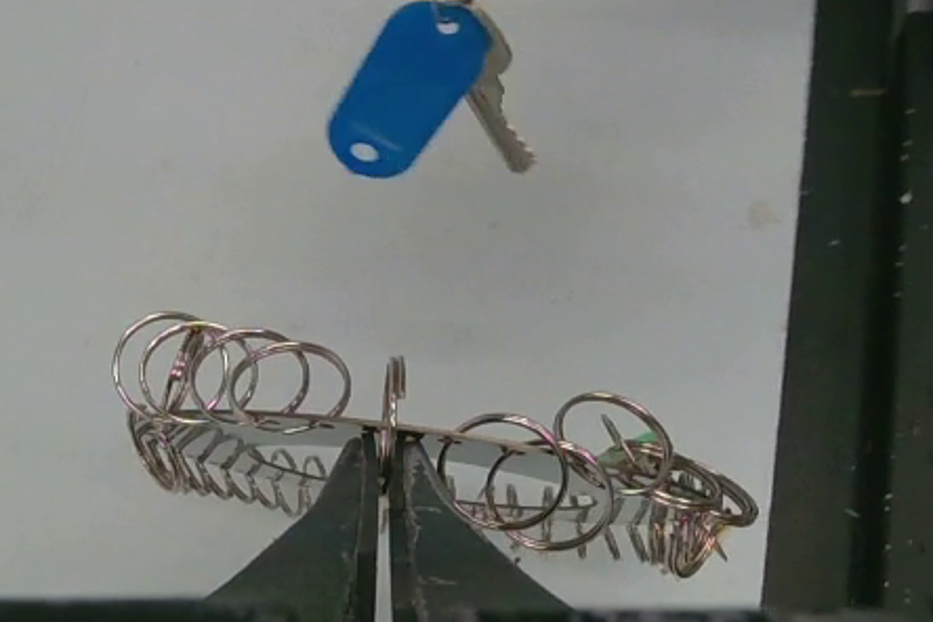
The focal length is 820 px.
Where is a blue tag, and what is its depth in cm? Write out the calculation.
Position in the image: (425, 59)
Edge pixels: (344, 165), (464, 8)
Size in the image = √((464 − 344)² + (165 − 8)²) = 198 px
Real size ≈ 4.6 cm
Distance = focal length × real size / size in the image = 820 × 4.6 / 198 = 19.1 cm
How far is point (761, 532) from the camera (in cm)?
32.8
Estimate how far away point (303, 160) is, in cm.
43.9
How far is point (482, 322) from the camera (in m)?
0.384
